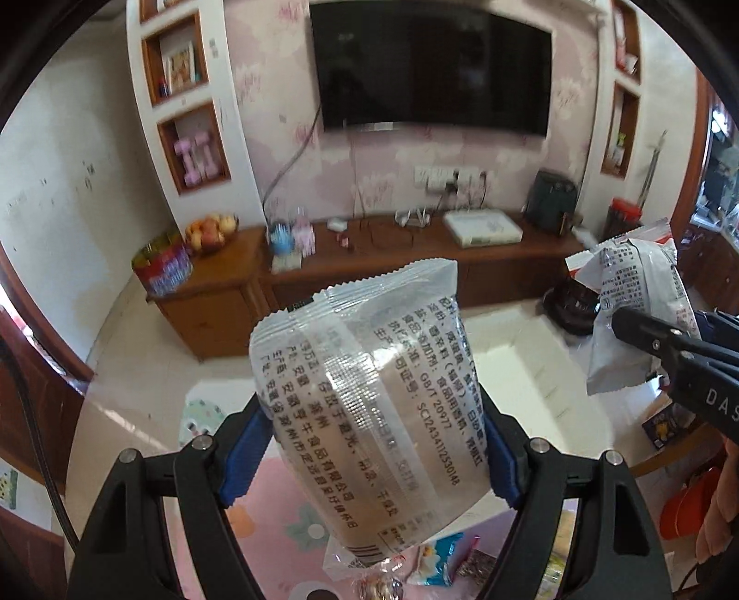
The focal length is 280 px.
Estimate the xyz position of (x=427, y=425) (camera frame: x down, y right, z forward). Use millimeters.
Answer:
(37, 20, 88)

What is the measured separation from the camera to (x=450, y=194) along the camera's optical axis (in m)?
1.310

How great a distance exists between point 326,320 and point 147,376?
1704mm

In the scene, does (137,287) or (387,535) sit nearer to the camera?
(387,535)

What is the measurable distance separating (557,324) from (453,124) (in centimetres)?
105.4

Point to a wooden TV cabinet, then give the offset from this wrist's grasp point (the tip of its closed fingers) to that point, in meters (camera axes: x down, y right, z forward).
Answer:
(370, 259), offset (-0.250, 0.009, 0.997)

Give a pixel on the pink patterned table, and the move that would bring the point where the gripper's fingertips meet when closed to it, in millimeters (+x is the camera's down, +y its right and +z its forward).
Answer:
(277,499), offset (213, -120, 175)

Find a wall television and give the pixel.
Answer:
(430, 69)

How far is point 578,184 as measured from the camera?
1.252 m

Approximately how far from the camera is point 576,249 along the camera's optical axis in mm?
1134

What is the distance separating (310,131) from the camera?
1.031 m

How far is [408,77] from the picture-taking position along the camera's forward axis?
0.841 m

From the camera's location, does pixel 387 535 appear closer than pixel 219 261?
Yes

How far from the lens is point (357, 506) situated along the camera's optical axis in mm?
83

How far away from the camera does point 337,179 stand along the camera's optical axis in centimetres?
121.9

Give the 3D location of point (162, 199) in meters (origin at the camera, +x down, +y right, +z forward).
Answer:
(-1.144, -2.064, 2.140)

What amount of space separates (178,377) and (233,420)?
1497 millimetres

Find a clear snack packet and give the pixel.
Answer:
[370,397]

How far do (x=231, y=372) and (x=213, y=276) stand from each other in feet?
1.677

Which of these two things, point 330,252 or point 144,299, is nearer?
point 330,252

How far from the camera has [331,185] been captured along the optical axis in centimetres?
124.2
